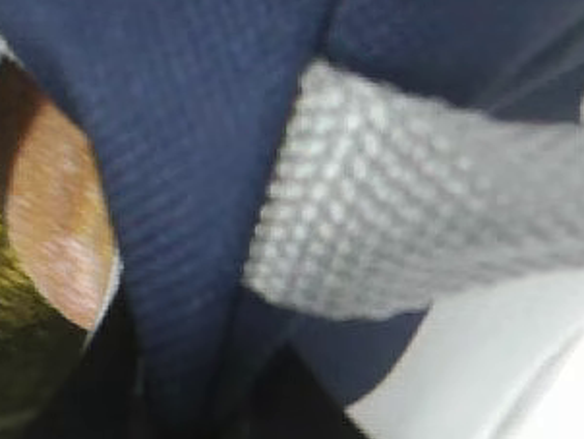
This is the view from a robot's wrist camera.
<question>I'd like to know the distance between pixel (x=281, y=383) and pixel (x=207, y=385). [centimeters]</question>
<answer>0.7 cm</answer>
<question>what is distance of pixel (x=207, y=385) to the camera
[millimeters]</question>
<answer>88 mm</answer>
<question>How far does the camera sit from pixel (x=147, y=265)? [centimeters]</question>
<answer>8.7 cm</answer>
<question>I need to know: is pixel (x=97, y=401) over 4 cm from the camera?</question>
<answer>yes</answer>
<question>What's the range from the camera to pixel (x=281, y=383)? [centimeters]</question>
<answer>9.0 cm</answer>
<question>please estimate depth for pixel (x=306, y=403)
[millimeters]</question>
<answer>87 mm</answer>
